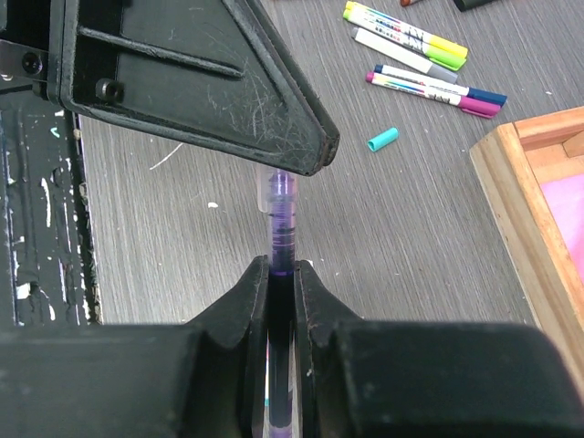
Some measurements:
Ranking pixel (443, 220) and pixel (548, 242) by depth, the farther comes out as pixel (443, 220).
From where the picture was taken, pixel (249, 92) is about 10.8 cm away.
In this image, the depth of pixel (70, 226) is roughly 33.4 cm.
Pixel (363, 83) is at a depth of 38.0 cm.
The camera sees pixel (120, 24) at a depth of 11.3 cm.
